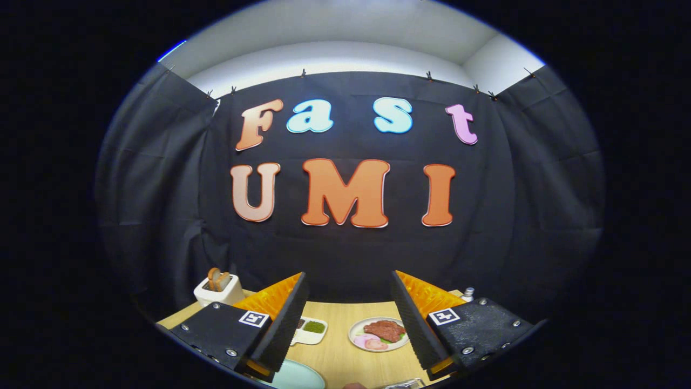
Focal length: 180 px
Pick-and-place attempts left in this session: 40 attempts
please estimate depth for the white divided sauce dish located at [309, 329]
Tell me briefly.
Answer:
16.5 inches, roughly.
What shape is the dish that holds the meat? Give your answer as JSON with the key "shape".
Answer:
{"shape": "oval"}
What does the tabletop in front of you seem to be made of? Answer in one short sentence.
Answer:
It seems to be made of light-coloured wood.
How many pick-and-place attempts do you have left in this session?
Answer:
40 attempts
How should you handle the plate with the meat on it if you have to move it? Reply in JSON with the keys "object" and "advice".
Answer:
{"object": "plate of meat", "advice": "Grip it firmly by the rim, keep it level and move slowly so the food doesn't slide off."}
